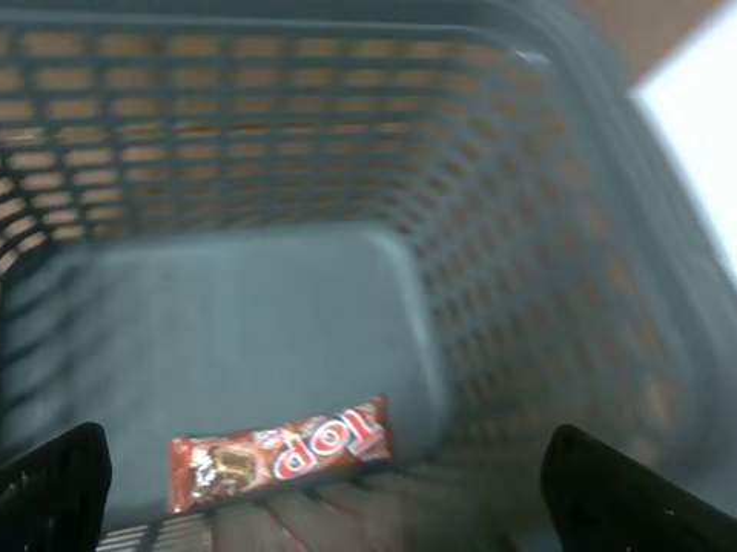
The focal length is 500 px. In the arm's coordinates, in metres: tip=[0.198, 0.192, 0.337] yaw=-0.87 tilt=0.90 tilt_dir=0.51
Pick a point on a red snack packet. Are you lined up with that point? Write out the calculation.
Red snack packet: pixel (224, 466)
Where the gripper would land if it went straight down: (224, 488)
Offset right in the image ≈ -0.001 m
Offset up in the image ≈ 0.015 m
Image right, in the arm's axes = (cos(yaw), sin(yaw)) = (cos(-0.87), sin(-0.87)) = (0.645, -0.764)
Image up, in the arm's axes = (-sin(yaw), cos(yaw)) = (0.764, 0.645)
Move = offset right × image right + offset up × image up = -0.001 × (0.645, -0.764) + 0.015 × (0.764, 0.645) = (0.011, 0.010) m
Target = tip + move = (0.198, 0.192) + (0.011, 0.010) = (0.209, 0.202) m
Length of the move = √(0.011² + 0.010²) = 0.015 m
Lined up (within 0.02 m)? 0.015 < 0.02, so yes
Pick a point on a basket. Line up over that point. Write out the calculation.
Basket: pixel (212, 216)
Where the gripper would land if it went straight down: (224, 488)
Offset right in the image ≈ -0.030 m
Offset up in the image ≈ 0.211 m
Image right, in the arm's axes = (cos(yaw), sin(yaw)) = (cos(-0.87), sin(-0.87)) = (0.645, -0.764)
Image up, in the arm's axes = (-sin(yaw), cos(yaw)) = (0.764, 0.645)
Move = offset right × image right + offset up × image up = -0.030 × (0.645, -0.764) + 0.211 × (0.764, 0.645) = (0.142, 0.159) m
Target = tip + move = (0.198, 0.192) + (0.142, 0.159) = (0.340, 0.351) m
Length of the move = √(0.142² + 0.159²) = 0.213 m
Lined up before moving (within 0.02 m)? 0.213 ≥ 0.02, so no
